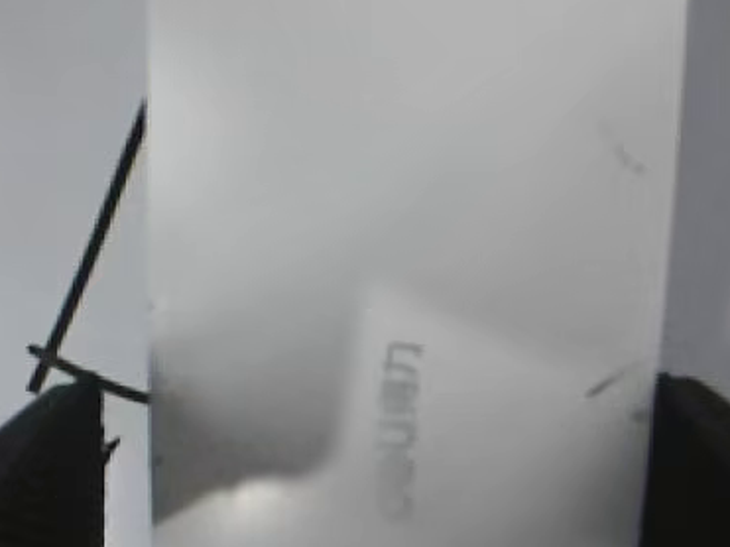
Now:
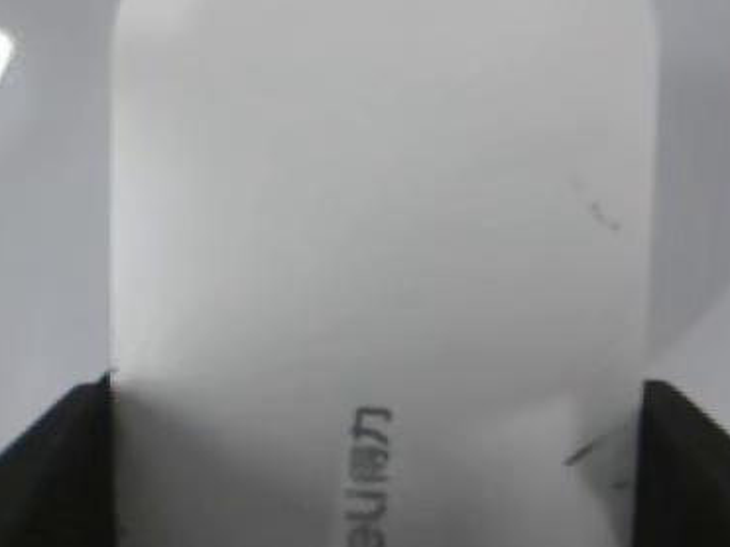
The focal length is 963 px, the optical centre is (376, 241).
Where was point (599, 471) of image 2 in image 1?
moved
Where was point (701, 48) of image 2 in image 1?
out of view
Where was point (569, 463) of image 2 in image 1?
moved
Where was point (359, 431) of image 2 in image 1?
moved
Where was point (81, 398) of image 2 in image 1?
on the gripper
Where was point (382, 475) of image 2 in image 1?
moved
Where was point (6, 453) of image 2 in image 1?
on the gripper
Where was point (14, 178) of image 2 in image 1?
out of view
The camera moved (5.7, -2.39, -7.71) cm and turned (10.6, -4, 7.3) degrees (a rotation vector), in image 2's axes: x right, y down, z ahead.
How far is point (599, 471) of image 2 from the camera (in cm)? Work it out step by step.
In image 1: it moved, so can't triangulate
Depth by eye ≈ 10.6 cm
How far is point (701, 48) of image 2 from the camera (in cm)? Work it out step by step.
In image 1: out of view, so can't triangulate
Depth by eye ≈ 19.7 cm
